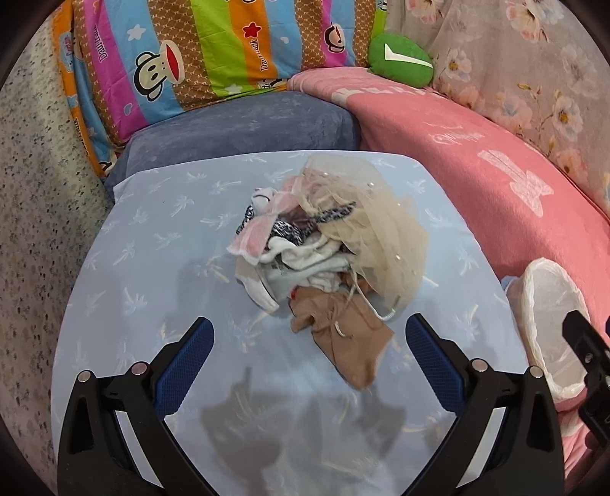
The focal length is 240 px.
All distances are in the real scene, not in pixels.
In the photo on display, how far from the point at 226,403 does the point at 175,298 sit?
0.14 m

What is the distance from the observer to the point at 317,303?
22.9cm

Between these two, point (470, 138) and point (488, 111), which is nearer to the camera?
point (470, 138)

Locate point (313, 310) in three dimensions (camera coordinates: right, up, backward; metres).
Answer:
(0.004, -0.058, -0.221)

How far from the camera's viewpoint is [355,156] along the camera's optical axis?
437 mm

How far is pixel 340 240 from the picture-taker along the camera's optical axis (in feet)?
0.71

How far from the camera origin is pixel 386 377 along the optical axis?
193mm

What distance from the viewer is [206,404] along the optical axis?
0.17m

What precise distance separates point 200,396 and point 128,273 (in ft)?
0.67

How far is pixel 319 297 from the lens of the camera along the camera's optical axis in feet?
0.77

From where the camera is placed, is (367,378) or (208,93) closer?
(367,378)

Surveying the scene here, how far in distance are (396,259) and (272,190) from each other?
15.7 centimetres

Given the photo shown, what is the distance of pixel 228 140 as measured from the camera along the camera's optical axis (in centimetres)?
52.2

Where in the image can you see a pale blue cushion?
(153, 305)

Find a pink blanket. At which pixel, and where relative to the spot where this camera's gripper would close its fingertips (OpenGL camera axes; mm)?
[477,172], offset (347, 196, -248)

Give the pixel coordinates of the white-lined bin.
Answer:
(549, 324)

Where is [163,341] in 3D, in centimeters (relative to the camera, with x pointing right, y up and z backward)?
(-16.0, -10.0, -20.5)

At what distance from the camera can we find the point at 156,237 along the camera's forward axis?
0.30 metres

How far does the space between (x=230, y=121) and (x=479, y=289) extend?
2.380 feet

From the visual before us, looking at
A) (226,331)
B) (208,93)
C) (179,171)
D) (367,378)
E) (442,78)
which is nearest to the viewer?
(367,378)
